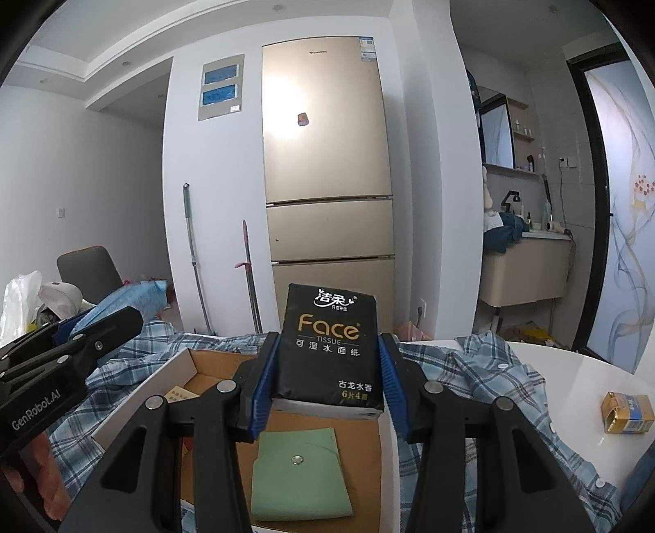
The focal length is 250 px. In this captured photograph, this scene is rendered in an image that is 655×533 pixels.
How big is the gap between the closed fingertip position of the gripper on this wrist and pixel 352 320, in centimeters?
2.3

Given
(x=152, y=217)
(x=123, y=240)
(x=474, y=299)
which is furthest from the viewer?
(x=152, y=217)

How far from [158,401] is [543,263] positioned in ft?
5.420

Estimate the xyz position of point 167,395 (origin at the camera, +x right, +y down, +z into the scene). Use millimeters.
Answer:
(-169, 129, 204)

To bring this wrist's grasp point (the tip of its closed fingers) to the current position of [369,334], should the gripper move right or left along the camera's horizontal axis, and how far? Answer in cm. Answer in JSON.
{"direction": "right", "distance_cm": 1.8}

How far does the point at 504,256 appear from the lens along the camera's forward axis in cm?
106.8

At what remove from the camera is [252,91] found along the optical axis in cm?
130.1

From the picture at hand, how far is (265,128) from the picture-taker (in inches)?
36.27

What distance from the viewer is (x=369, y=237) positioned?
3.368 feet

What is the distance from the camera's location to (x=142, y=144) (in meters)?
2.356

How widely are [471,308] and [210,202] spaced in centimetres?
171.3

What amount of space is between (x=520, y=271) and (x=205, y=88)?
234.3cm

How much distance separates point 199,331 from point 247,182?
45.81 inches

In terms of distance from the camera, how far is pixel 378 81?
2.780ft

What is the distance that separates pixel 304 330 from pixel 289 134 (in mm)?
1028

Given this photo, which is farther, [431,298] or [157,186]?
[157,186]

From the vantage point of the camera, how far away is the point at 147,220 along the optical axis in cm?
262.2

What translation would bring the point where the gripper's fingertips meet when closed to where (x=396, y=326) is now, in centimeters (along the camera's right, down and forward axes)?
(47.6, 32.5, 154.4)

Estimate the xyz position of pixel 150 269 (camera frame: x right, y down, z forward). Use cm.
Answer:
(-232.1, -4.9, 273.1)

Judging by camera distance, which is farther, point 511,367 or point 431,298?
point 431,298

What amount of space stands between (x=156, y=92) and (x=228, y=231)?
205.1 centimetres

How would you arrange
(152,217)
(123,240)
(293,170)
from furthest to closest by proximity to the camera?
(152,217) → (123,240) → (293,170)

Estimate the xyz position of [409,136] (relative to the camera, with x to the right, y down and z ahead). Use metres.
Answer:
(0.518, -0.855, 1.347)

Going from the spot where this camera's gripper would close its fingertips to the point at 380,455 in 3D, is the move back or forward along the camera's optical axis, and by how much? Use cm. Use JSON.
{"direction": "forward", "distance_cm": 4.0}

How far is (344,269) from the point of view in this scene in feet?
3.489

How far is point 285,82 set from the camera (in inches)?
33.81

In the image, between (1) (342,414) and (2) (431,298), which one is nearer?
(1) (342,414)
